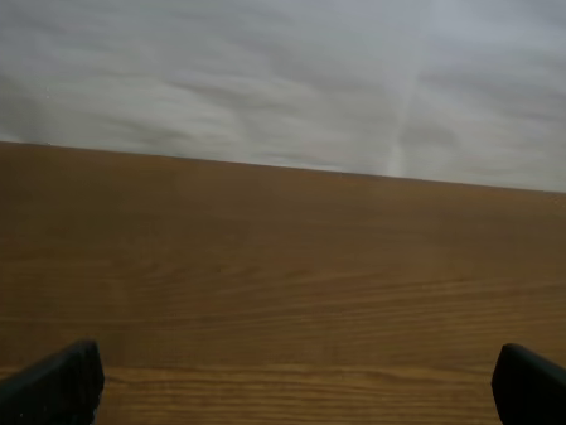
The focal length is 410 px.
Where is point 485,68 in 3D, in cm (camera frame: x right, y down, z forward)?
(30.2, -21.3, 59.6)

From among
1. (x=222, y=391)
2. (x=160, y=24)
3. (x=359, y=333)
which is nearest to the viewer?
(x=222, y=391)

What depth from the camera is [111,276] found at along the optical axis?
371 mm

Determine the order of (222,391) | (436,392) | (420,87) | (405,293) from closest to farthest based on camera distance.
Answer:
1. (222,391)
2. (436,392)
3. (405,293)
4. (420,87)

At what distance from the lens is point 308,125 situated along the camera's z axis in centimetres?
62.1

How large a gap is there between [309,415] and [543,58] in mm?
611

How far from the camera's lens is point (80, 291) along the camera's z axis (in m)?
0.350

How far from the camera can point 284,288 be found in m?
0.391

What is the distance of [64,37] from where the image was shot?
531 millimetres

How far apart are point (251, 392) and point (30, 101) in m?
0.510

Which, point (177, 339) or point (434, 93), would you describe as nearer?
point (177, 339)

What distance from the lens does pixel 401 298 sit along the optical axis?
401 millimetres

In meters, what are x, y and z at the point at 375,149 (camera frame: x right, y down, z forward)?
(0.148, -0.100, 0.649)

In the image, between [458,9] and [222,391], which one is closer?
[222,391]

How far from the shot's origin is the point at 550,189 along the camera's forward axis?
2.335 ft

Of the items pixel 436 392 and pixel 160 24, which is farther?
pixel 160 24

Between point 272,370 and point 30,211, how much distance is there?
0.320 metres

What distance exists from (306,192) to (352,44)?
8.45 inches

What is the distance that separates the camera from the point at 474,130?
64.4 centimetres

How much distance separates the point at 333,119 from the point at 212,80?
0.186m

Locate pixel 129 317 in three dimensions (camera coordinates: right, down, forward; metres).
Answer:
(-0.124, 0.085, 0.333)

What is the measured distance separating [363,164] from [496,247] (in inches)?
9.38

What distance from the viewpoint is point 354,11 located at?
54.6 cm
